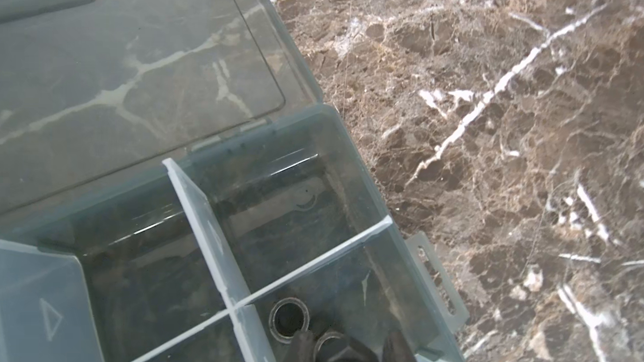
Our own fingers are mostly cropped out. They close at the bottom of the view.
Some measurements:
**Question:** Where is the grey translucent plastic organiser box located at (154, 191) vertically relative to where my hand is pointing, in the wrist camera image? In cm, please.
**Answer:** Up by 1.8 centimetres

**Question:** Lateral shift needed to align the end effector with the grey translucent plastic organiser box located at (154, 191)?
A) left by 9.3 centimetres
B) right by 9.3 centimetres
**Answer:** A

**Question:** What's the remaining forward stroke to the grey translucent plastic organiser box located at (154, 191)?
A) 9.8 centimetres
B) 6.3 centimetres
**Answer:** B

